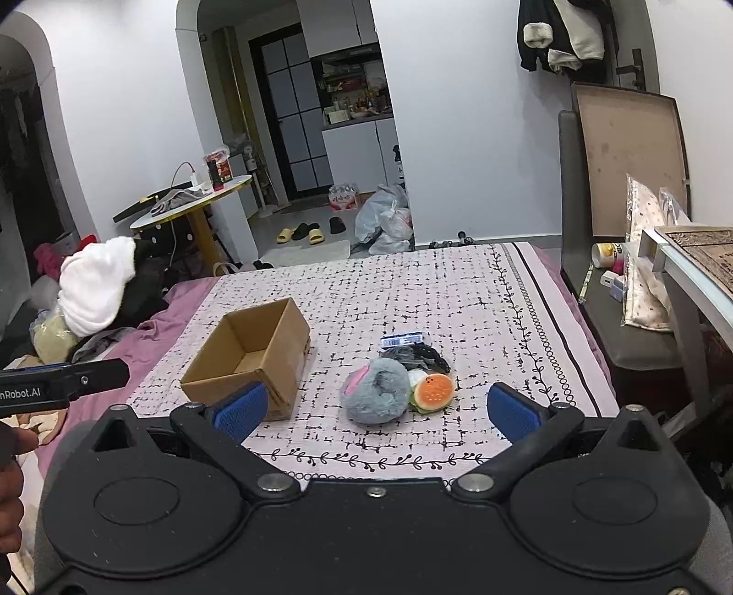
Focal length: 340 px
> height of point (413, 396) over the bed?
~2.6 centimetres
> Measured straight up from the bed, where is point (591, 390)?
~1.7 centimetres
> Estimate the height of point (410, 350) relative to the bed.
~3.5 centimetres
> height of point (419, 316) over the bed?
~0.0 centimetres
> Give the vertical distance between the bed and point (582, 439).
~30.0 centimetres
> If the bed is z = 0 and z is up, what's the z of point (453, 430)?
~0.0 centimetres
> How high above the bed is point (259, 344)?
~2.4 centimetres
